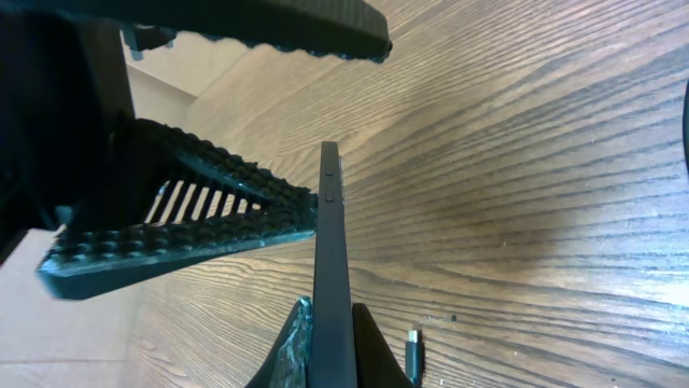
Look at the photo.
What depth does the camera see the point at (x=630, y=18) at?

about 0.18 m

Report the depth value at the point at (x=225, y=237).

about 0.11 m

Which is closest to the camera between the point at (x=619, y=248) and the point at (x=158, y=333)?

the point at (x=619, y=248)

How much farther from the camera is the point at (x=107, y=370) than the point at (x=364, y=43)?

about 0.63 m

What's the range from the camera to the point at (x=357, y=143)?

about 0.32 m

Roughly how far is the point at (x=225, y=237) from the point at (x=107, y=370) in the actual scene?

about 0.82 m

